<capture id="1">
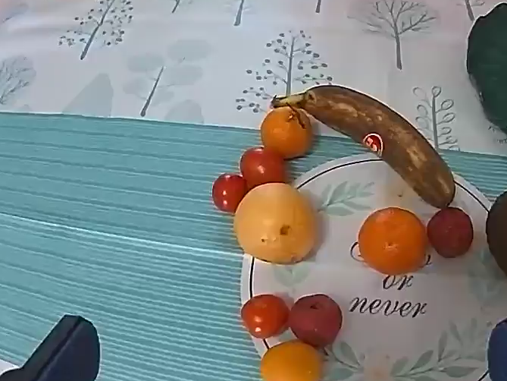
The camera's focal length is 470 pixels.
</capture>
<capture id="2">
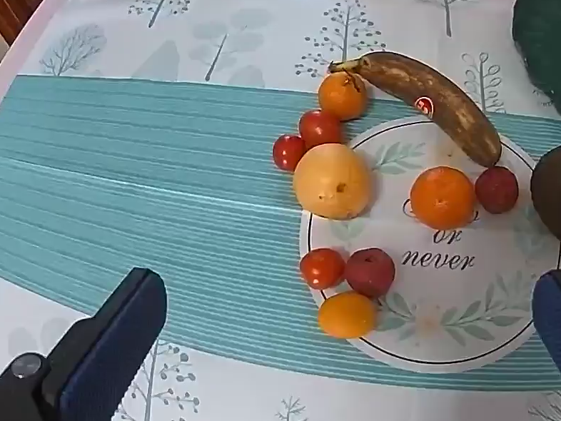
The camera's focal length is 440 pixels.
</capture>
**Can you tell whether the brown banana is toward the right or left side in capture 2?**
Right

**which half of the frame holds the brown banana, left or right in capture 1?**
Right

